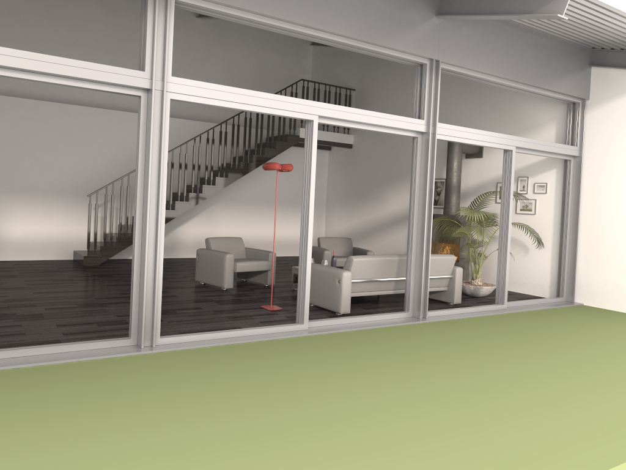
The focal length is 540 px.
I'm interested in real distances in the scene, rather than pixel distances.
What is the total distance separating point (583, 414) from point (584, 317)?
12.8 feet

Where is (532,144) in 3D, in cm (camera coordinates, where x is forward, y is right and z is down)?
(749, 303, -96)

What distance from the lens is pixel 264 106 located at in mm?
5188

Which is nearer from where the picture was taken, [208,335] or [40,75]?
[40,75]

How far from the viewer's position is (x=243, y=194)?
41.2ft

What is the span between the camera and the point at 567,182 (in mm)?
8230

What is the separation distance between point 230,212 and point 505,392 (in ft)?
30.0

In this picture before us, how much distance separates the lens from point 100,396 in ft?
11.6

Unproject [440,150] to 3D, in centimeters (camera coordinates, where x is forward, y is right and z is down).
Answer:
(1061, 250, -124)

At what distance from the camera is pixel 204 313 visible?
621 centimetres

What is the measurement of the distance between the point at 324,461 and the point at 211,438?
0.65 m

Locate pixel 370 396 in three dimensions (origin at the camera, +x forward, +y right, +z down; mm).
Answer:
(3769, 402, 1266)

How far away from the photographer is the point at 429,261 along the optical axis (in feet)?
21.1

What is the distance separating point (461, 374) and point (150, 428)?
248 centimetres

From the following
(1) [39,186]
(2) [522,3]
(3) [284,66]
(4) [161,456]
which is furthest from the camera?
(3) [284,66]

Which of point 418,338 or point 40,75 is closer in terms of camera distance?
point 40,75

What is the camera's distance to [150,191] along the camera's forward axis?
457cm

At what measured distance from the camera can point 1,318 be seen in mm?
5505

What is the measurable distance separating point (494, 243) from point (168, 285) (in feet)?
18.2

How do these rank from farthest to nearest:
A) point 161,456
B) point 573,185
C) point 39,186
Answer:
point 39,186 → point 573,185 → point 161,456

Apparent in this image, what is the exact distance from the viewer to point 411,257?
6459mm

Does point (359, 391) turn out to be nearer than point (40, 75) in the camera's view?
Yes

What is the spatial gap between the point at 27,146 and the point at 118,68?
6747mm
